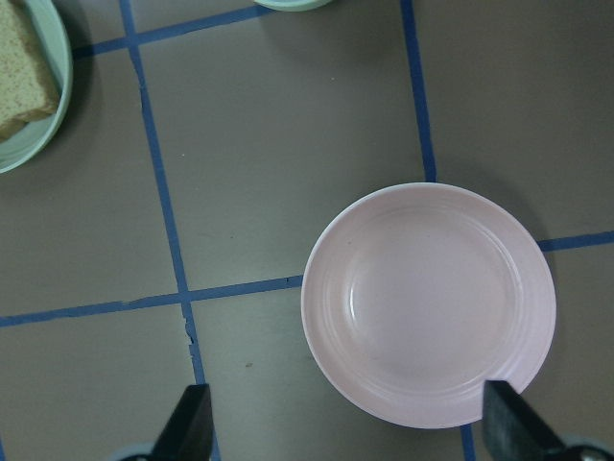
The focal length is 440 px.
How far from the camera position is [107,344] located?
44.6cm

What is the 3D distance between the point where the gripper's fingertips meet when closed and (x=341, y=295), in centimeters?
23.8

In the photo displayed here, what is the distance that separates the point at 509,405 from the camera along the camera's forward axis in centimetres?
12.9

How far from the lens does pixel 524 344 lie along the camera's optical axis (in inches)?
14.54

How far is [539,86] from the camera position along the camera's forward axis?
0.366 metres

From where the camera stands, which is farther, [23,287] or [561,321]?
[23,287]

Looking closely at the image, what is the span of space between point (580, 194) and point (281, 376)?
309 millimetres

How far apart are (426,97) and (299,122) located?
111 millimetres

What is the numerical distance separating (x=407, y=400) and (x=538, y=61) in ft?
1.003

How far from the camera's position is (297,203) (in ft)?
1.327

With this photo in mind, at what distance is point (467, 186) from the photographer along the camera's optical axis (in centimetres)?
38.2

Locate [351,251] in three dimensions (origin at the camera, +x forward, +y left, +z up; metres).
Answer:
(0.390, -0.037, -0.016)

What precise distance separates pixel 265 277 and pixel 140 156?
0.164 m

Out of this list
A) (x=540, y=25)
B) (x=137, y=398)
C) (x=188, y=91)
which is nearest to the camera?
(x=540, y=25)

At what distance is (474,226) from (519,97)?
0.113 meters

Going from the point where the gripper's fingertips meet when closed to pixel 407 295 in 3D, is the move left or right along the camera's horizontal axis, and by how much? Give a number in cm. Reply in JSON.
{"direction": "right", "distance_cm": 7.4}

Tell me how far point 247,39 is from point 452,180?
219 mm

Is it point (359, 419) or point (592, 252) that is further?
point (359, 419)

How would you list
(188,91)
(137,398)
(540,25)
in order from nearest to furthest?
1. (540,25)
2. (188,91)
3. (137,398)

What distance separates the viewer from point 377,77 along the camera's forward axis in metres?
0.383

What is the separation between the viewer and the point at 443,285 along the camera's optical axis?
0.388m

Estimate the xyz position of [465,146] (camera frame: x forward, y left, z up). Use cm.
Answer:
(37.9, -13.3, 7.3)

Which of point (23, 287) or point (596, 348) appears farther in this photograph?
point (23, 287)

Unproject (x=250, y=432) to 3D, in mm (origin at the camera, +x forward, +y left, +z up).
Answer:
(435, 57, -196)

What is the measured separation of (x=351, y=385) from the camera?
0.389m

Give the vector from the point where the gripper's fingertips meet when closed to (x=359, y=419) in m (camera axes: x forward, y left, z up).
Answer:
(0.259, -0.034, -0.118)

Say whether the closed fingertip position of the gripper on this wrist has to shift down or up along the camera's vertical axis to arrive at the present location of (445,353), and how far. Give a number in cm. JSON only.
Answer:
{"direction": "down", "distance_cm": 5.0}
